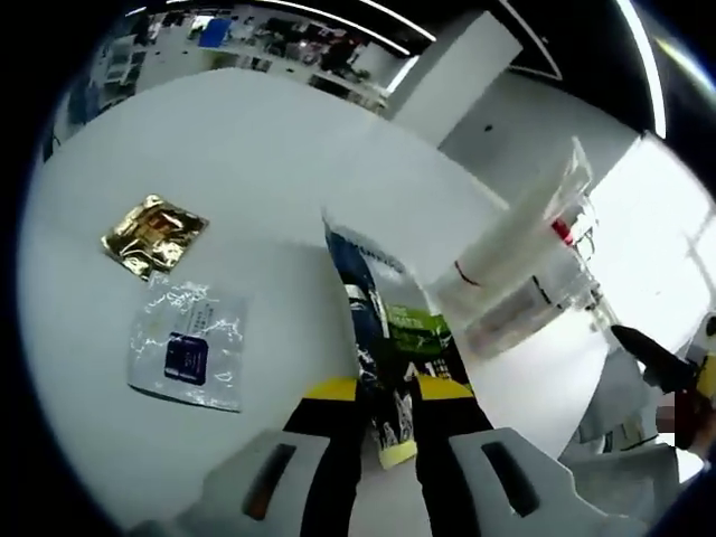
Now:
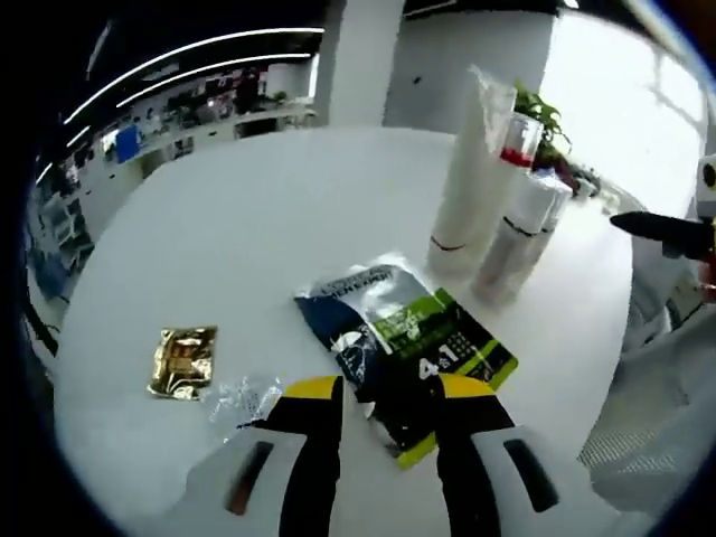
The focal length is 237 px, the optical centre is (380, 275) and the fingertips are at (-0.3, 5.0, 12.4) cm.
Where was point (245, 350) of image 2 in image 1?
[225, 260]
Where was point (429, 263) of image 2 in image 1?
[436, 288]
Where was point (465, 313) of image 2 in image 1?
[454, 347]
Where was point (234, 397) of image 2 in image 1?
[186, 300]
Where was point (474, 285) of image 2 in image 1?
[473, 327]
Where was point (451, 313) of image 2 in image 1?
[439, 340]
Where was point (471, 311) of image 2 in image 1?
[460, 348]
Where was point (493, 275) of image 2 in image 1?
[496, 325]
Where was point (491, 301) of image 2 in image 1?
[480, 348]
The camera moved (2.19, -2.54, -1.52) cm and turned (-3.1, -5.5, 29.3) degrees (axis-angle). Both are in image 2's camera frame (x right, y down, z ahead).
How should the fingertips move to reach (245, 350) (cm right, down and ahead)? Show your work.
Same point in image 1: (225, 260)
Lens distortion: too large to triangulate
Depth by eye ≈ 14.7 cm
Right of the camera ≈ -9.9 cm
Down from the camera ≈ 5.5 cm
From the fingertips = (right, down, depth) - fingertips = (-9.9, 5.5, 14.7) - (-0.3, 5.0, 12.4) = (-9.6, 0.5, 2.3) cm
Between the fingers? no
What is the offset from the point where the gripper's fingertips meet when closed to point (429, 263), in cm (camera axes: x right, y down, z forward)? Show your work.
Same point in image 1: (436, 288)
Lens distortion: small
Without the rotation = (436, 288) rotated by (3.1, 5.5, -29.3) degrees = (456, 240)
Shift in x = 456 - 429 = 27 px
Pixels from centre = 456 - 380 = 76 px
Depth = (focal length × move right - pixels from centre × move ahead) / shift = (237 × 2.19 - 76 × (-1.52)) / 27 = (519.03 - (-115.52)) / 27 = 634.55 / 27 = 23.5 cm
Right of the camera = (x - centre x) × depth / focal length = (429 - 380) × 23.5 / 237 = 4.9 cm
Down from the camera = (y - centre y) × depth / focal length = (263 - 275) × 23.5 / 237 = -1.2 cm
From the fingertips = (right, down, depth) - fingertips = (4.9, -1.2, 23.5) - (-0.3, 5.0, 12.4) = (5.2, -6.2, 11.1) cm
Between the fingers? no
